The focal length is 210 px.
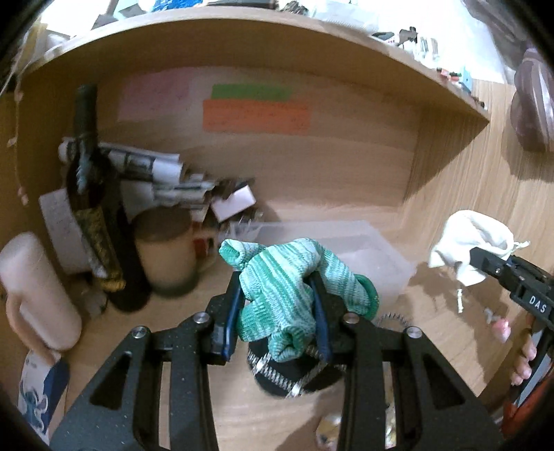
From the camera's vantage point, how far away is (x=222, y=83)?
0.316m

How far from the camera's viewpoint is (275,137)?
1.283ft

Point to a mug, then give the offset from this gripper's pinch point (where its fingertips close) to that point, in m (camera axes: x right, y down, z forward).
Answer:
(166, 253), offset (-0.138, 0.000, 0.110)

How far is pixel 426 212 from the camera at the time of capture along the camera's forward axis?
1.469ft

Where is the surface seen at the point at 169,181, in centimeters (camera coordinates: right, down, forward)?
(-14.9, -6.1, 26.6)

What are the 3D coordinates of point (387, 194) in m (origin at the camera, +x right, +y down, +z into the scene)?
(0.301, -0.083, 0.517)

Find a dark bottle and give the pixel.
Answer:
(90, 194)

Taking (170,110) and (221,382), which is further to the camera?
(170,110)

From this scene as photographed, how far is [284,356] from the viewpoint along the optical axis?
84mm

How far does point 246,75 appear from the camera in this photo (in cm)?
31.7

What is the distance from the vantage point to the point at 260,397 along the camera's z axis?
17.3 cm

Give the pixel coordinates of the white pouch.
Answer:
(467,243)

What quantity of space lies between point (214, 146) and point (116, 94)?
0.244 m

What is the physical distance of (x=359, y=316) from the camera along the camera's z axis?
76 mm

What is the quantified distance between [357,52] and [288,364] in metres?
0.344

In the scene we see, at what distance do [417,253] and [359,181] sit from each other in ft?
0.763

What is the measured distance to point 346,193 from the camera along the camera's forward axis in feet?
1.603

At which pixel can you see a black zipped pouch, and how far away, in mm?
(294, 374), 173 mm

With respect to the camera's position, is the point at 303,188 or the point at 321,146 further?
the point at 303,188

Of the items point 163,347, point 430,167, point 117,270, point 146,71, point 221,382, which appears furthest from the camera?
point 430,167

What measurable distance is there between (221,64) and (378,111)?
0.350m

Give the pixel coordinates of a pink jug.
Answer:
(37, 291)

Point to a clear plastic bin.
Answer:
[364, 250]
